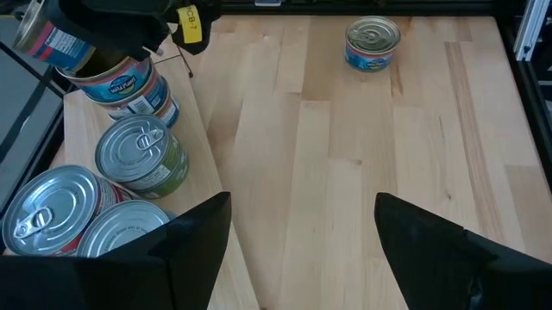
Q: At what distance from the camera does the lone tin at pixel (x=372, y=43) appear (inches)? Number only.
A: 17.0
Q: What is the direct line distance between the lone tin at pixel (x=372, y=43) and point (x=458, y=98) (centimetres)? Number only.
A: 15.6
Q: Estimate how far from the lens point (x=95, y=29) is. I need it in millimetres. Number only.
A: 221
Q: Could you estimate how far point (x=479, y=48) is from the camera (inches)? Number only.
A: 18.2
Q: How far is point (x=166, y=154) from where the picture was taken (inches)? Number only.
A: 12.0
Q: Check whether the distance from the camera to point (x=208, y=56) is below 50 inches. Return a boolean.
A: True
